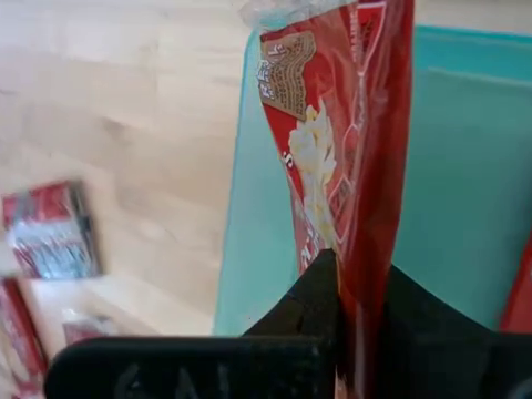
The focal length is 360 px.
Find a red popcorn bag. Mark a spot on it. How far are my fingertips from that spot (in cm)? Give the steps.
Where the fingertips would meet: pixel (339, 263), depth ≈ 10.9 cm
Red popcorn bag: pixel (45, 217), depth ≈ 37.6 cm
Forward = object depth - fingertip depth = 37.6 - 10.9 = 26.7 cm
Right of the fingertips ≈ -28.5 cm
Down from the fingertips ≈ -0.2 cm
Total distance = √(forward² + right² + down²) = √(26.7² + (-28.5)² + (-0.2)²) = 39.1 cm
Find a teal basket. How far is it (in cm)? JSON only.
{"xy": [501, 83], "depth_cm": 17.0}
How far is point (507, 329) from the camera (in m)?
0.174
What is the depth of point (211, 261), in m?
0.288
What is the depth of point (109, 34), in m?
0.301
